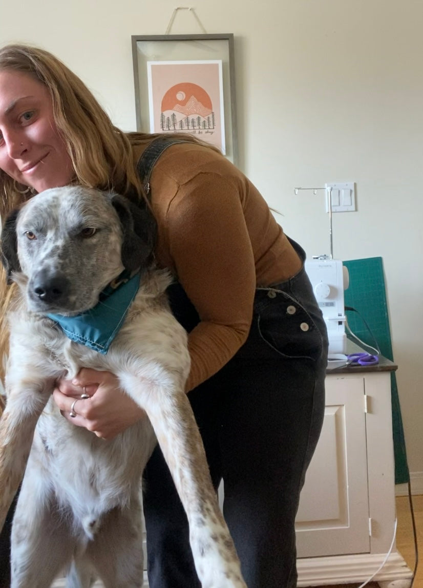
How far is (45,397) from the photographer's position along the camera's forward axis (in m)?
1.01

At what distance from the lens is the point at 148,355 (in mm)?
939

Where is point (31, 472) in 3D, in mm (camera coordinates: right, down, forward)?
(-399, 395, 1127)

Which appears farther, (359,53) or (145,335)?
(359,53)

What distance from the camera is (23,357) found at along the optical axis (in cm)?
100

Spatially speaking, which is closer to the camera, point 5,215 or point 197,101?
point 5,215

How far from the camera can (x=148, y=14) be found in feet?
7.43

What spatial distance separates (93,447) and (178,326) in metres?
0.33

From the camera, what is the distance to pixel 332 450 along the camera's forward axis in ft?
5.70

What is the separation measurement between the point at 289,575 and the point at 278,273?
24.2 inches

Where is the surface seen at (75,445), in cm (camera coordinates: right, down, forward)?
(-29, 32, 108)

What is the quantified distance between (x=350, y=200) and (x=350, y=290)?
423 mm

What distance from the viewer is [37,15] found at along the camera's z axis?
2.25 m

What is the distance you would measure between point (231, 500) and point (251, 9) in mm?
2109

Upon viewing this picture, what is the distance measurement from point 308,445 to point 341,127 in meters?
1.72

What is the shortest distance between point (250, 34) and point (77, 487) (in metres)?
2.05

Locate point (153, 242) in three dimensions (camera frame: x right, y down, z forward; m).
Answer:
(-0.11, -0.10, 1.01)

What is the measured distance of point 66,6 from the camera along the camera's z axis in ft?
7.38

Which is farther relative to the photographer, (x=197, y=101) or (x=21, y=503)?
(x=197, y=101)

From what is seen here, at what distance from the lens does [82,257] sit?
3.13 ft

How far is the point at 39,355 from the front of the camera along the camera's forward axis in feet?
3.26
